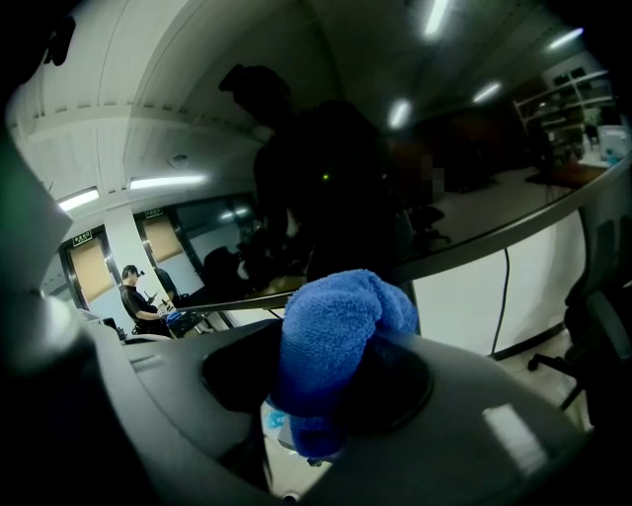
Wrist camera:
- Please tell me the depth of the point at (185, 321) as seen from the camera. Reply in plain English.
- About 97.2 centimetres from the camera.
